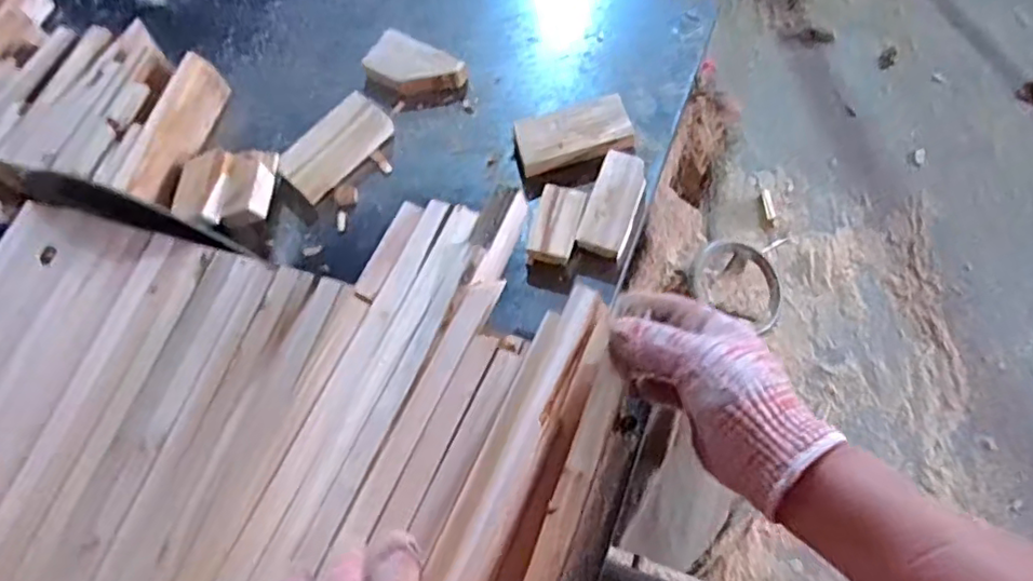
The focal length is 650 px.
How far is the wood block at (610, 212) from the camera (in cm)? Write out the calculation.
Edge pixels: (631, 154), (596, 255)
Actual size ~ 9.2 cm
Size in pixels = sqrt((631 - 596)**2 + (255 - 154)**2) = 107 px
Depth = focal length * actual size / size in pixels = 650 * 9.2 / 107 = 55.9 cm
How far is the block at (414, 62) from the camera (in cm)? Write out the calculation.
Edge pixels: (369, 49), (459, 89)
Actual size ~ 9.5 cm
Size in pixels = sqrt((459 - 369)**2 + (89 - 49)**2) = 98 px
Depth = focal length * actual size / size in pixels = 650 * 9.5 / 98 = 63.0 cm
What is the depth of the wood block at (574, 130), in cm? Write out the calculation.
Edge pixels: (516, 151), (630, 119)
Actual size ~ 10.7 cm
Size in pixels = sqrt((630 - 516)**2 + (151 - 119)**2) = 118 px
Depth = focal length * actual size / size in pixels = 650 * 10.7 / 118 = 58.9 cm
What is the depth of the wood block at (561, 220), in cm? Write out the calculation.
Edge pixels: (566, 187), (543, 263)
Actual size ~ 6.8 cm
Size in pixels = sqrt((566 - 543)**2 + (263 - 187)**2) = 79 px
Depth = focal length * actual size / size in pixels = 650 * 6.8 / 79 = 55.9 cm
